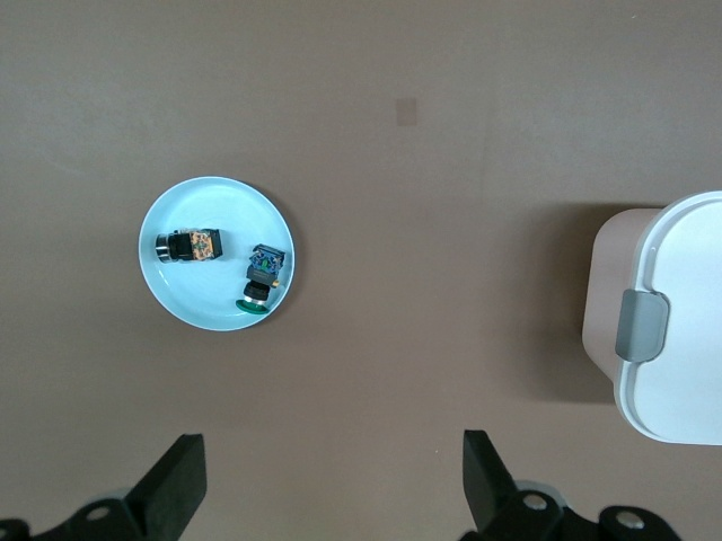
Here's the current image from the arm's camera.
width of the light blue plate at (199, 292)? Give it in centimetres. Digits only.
18.4
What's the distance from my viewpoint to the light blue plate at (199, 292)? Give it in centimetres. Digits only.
54.0
